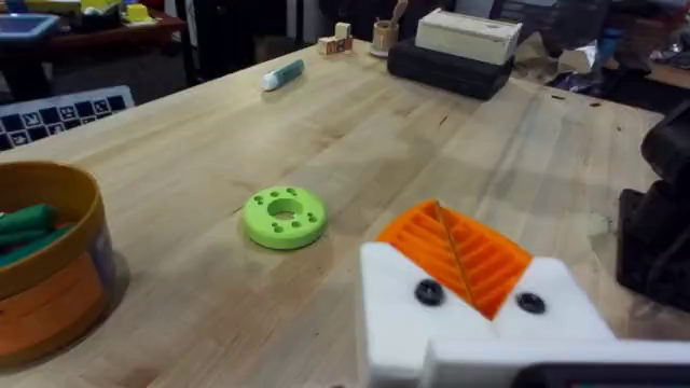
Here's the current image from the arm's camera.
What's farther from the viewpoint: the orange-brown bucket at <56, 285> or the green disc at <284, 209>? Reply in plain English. Between the orange-brown bucket at <56, 285> and the green disc at <284, 209>, the more distant from the lens is the green disc.
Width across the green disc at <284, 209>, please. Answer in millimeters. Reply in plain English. A grasp on the green disc at <284, 209> requires a jaw opening of about 83 mm.
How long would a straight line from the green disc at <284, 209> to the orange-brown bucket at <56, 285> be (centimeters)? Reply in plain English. A straight line from the green disc at <284, 209> to the orange-brown bucket at <56, 285> would be 22.2 cm long.
